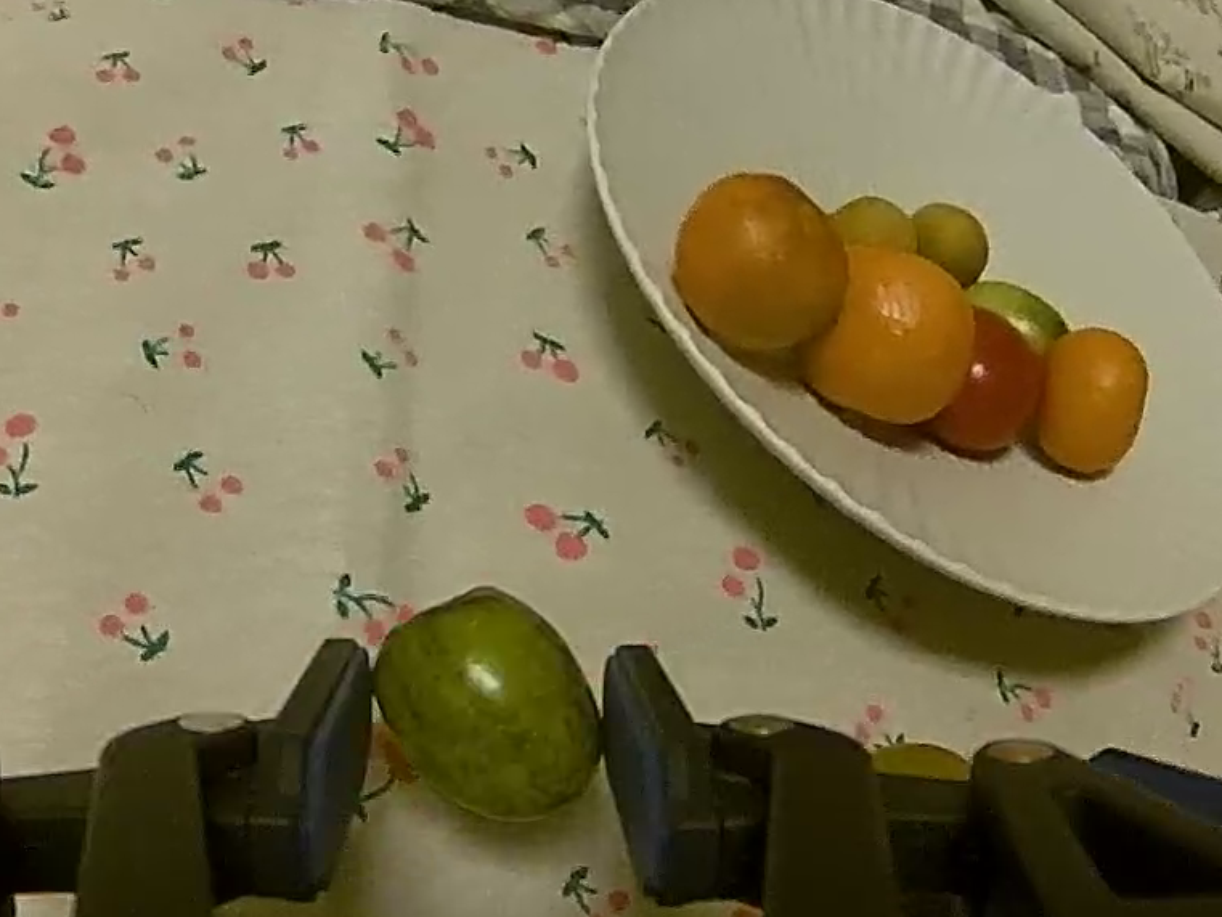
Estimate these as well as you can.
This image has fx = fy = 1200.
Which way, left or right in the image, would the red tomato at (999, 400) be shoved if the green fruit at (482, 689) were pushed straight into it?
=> right
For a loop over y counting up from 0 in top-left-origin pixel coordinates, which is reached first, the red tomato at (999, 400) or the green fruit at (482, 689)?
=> the red tomato
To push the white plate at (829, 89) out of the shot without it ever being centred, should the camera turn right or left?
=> left
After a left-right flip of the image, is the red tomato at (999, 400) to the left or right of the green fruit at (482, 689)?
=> left
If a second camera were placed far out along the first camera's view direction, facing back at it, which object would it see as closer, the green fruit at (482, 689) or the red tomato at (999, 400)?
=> the red tomato
